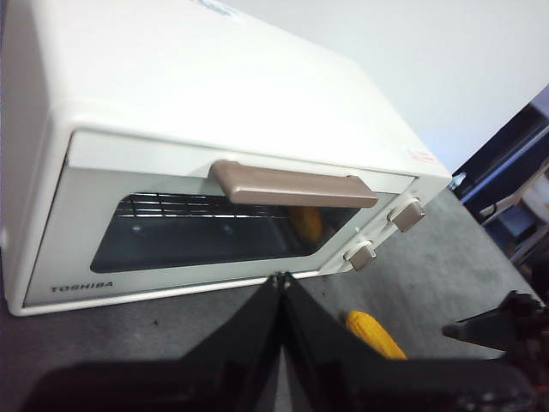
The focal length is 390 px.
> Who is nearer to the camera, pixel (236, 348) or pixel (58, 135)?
Pixel (236, 348).
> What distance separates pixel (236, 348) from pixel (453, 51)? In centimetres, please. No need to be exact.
About 113 cm.
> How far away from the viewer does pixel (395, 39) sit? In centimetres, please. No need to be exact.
About 90 cm.
